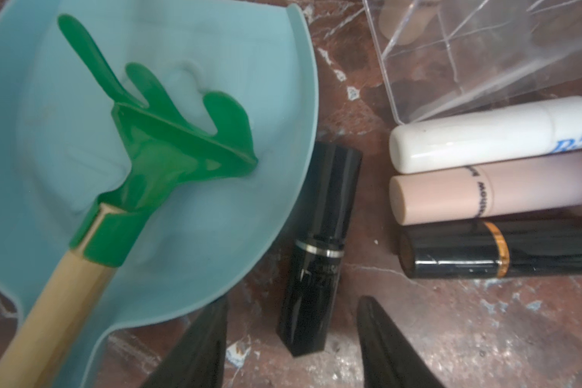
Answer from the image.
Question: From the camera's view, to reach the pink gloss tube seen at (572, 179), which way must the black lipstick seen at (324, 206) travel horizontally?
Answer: right

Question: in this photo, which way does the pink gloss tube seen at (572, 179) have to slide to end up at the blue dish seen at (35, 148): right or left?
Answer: left

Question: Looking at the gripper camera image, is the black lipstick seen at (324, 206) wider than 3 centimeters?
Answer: no

